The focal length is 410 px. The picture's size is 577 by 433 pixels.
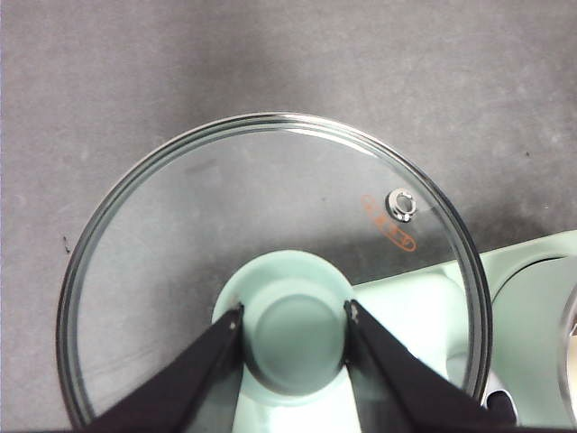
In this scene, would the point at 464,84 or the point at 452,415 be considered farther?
the point at 464,84

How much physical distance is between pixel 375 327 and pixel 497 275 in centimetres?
28.3

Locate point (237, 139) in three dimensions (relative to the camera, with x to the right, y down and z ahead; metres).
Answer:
(-0.023, -0.030, 0.159)

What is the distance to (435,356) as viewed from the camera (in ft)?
0.96

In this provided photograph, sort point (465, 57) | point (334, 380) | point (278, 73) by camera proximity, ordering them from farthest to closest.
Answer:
point (465, 57) > point (278, 73) > point (334, 380)

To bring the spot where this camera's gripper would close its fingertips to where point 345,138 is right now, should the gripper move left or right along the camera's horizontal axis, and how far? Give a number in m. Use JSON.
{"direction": "right", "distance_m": 0.019}

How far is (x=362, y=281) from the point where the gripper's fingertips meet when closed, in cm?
26.7

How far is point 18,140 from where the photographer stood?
14.47 inches

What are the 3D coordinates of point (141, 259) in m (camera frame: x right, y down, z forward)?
(-0.135, 0.037, 0.359)

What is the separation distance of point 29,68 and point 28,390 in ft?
0.93

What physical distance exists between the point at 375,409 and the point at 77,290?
0.11m

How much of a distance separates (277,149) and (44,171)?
0.683ft

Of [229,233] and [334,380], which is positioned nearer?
[334,380]

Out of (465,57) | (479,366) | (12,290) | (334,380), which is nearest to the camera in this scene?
(334,380)

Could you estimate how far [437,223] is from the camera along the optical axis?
0.16 metres

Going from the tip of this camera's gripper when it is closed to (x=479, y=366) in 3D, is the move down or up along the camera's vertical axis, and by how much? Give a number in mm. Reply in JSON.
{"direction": "down", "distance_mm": 26}

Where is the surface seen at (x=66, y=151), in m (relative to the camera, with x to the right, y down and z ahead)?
(-0.207, -0.059, 0.371)

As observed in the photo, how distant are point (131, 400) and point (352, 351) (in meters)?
0.05

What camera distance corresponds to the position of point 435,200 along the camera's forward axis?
165 millimetres

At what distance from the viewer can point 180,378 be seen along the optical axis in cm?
8.1

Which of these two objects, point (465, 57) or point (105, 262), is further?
point (465, 57)

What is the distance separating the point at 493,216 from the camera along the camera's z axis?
413 millimetres

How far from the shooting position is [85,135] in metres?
0.38

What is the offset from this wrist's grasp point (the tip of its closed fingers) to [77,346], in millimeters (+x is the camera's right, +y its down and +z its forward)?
(-78, 16, 21)

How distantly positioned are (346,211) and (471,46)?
9.27 inches

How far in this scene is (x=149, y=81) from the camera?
393 millimetres

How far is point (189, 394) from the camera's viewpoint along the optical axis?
0.08 meters
